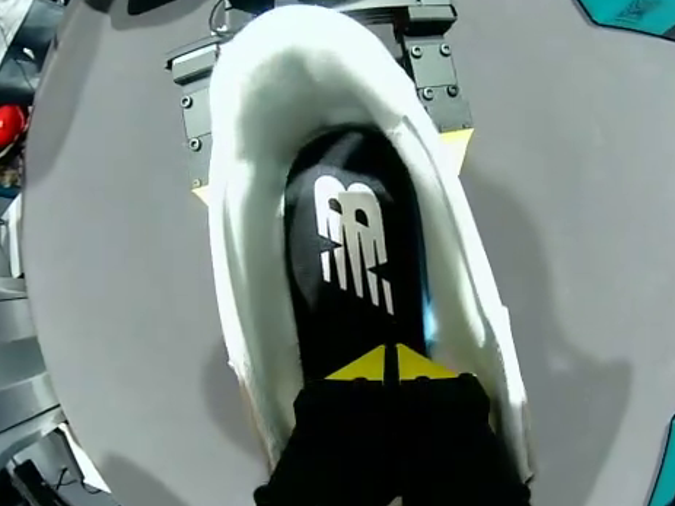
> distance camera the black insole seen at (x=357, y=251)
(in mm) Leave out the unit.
125
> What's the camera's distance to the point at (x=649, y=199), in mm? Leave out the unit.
141
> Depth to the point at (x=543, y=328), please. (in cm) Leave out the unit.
15.4
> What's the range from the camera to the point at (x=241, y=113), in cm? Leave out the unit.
7.3
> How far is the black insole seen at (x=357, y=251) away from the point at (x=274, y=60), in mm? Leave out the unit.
81
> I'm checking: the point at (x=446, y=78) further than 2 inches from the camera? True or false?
true
